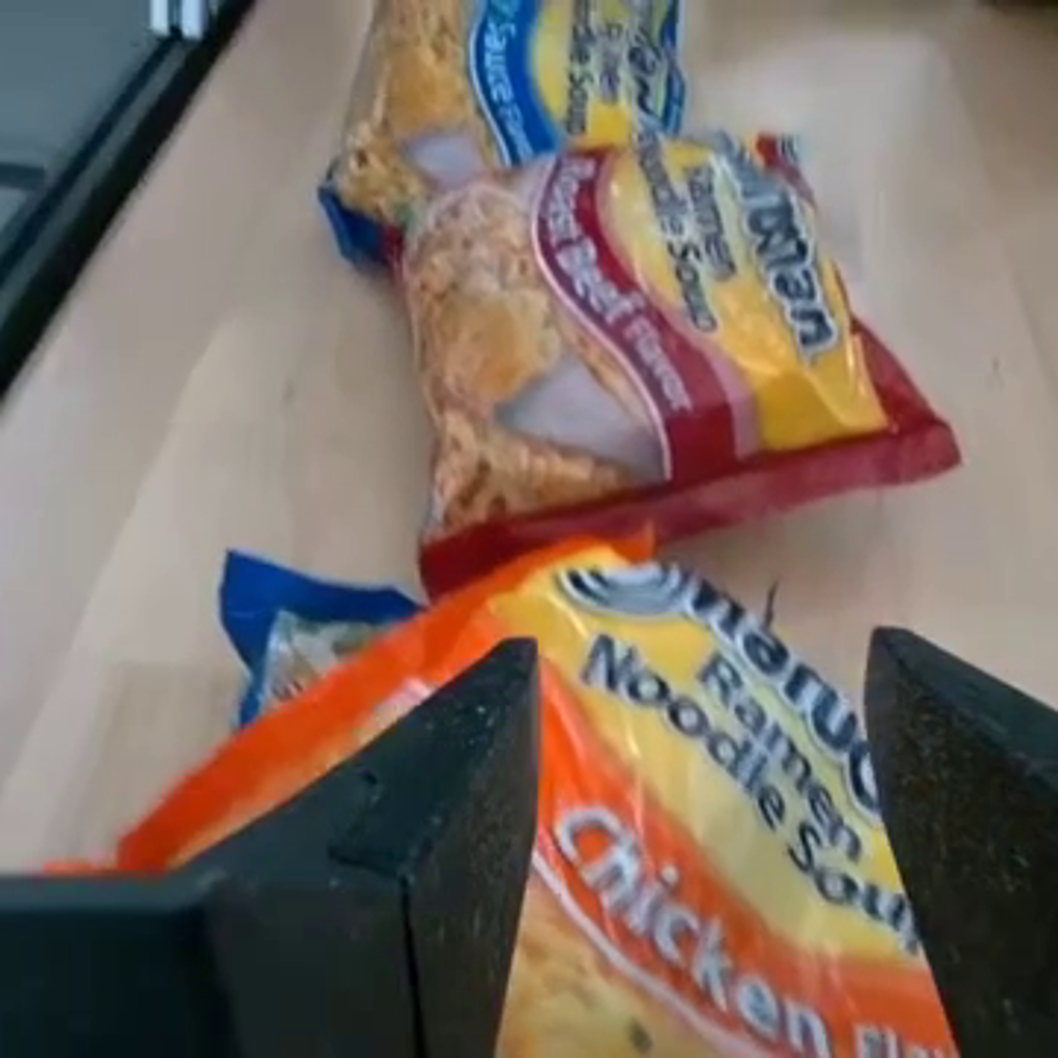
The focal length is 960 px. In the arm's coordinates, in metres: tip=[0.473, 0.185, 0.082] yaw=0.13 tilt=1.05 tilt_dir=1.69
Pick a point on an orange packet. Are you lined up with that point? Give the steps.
Orange packet: pixel (639, 839)
Spot straight below the gripper: (684, 784)
Offset right in the picture ≈ -0.007 m
Offset up in the picture ≈ -0.008 m
Picture right, in the arm's axes = (cos(yaw), sin(yaw)) = (cos(0.13), sin(0.13)) = (0.992, 0.130)
Picture up, in the arm's axes = (-sin(yaw), cos(yaw)) = (-0.130, 0.992)
Move = offset right * picture right + offset up * picture up = -0.007 * (0.992, 0.130) + (-0.008) * (-0.130, 0.992) = (-0.006, -0.009) m
Goal = tip + move = (0.473, 0.185) + (-0.006, -0.009) = (0.467, 0.176) m
Distance to move = sqrt((-0.006)^2 + (-0.009)^2) = 0.011 m
Lined up (within 0.02 m)? 0.011 < 0.02, so yes
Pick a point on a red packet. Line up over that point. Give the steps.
Red packet: pixel (653, 354)
Spot straight below the gripper: (684, 784)
Offset right in the picture ≈ -0.001 m
Offset up in the picture ≈ 0.090 m
Picture right, in the arm's axes = (cos(yaw), sin(yaw)) = (cos(0.13), sin(0.13)) = (0.992, 0.130)
Picture up, in the arm's axes = (-sin(yaw), cos(yaw)) = (-0.130, 0.992)
Move = offset right * picture right + offset up * picture up = -0.001 * (0.992, 0.130) + 0.090 * (-0.130, 0.992) = (-0.013, 0.089) m
Goal = tip + move = (0.473, 0.185) + (-0.013, 0.089) = (0.460, 0.274) m
Distance to move = sqrt((-0.013)^2 + 0.089^2) = 0.090 m
Lined up before moving (within 0.02 m)? 0.090 >= 0.02, so no
